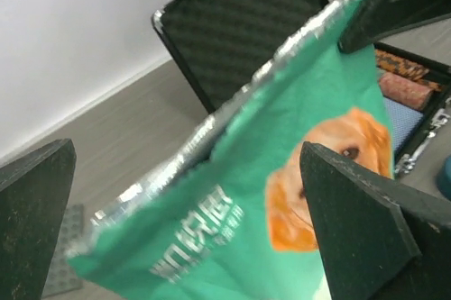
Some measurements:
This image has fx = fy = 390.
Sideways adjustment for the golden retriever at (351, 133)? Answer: right by 106 millimeters
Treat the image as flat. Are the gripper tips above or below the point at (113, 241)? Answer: above
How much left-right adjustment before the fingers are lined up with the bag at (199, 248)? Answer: right by 7 millimeters
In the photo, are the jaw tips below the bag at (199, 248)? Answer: no
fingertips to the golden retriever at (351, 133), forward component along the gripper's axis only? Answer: 63 millimeters
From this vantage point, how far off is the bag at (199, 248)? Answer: 208 millimeters
